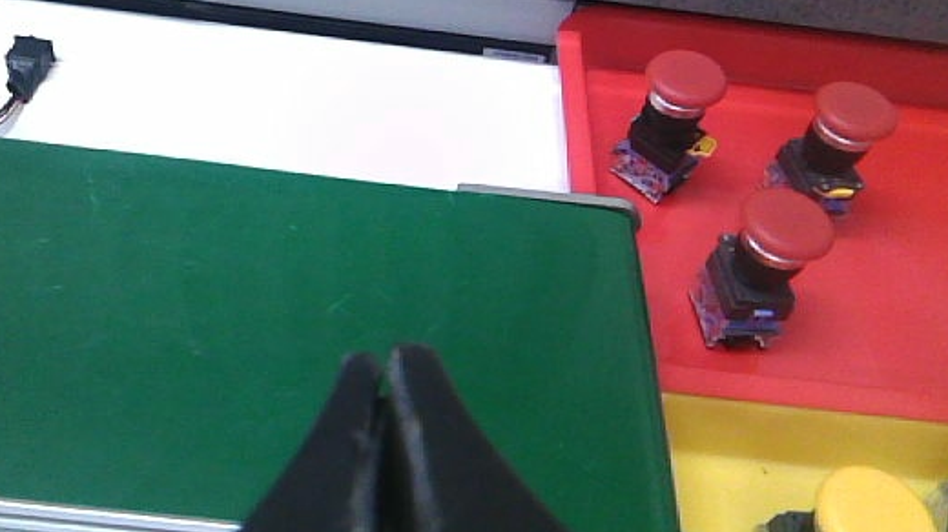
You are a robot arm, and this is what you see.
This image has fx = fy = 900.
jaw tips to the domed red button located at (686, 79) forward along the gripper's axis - 31.9 cm
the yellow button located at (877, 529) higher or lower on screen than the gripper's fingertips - lower
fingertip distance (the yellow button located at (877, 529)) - 24.5 cm
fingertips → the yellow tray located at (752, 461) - 31.9 cm
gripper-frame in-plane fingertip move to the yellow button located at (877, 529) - right by 15.5 cm; down by 13.6 cm
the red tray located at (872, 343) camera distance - 42.6 cm
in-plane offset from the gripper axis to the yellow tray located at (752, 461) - right by 15.2 cm; down by 17.6 cm
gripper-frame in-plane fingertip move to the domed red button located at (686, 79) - right by 14.0 cm; down by 3.6 cm
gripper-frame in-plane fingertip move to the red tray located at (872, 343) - right by 22.7 cm; down by 15.2 cm
